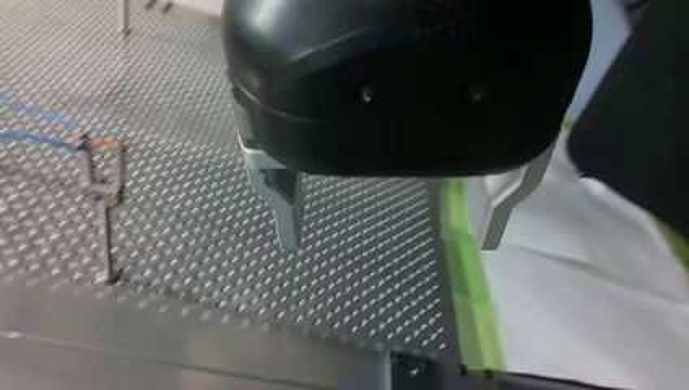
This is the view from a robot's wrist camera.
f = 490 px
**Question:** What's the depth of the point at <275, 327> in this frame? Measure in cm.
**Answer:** Approximately 49.9cm

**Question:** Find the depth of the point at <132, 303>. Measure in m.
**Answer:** Approximately 0.475m

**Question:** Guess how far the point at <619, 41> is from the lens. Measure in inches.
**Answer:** Approximately 47.4in

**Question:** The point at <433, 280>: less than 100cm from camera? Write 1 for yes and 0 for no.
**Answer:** 1

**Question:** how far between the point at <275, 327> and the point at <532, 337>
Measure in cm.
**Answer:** Approximately 30.6cm

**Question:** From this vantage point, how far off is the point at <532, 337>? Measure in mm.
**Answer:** Approximately 587mm

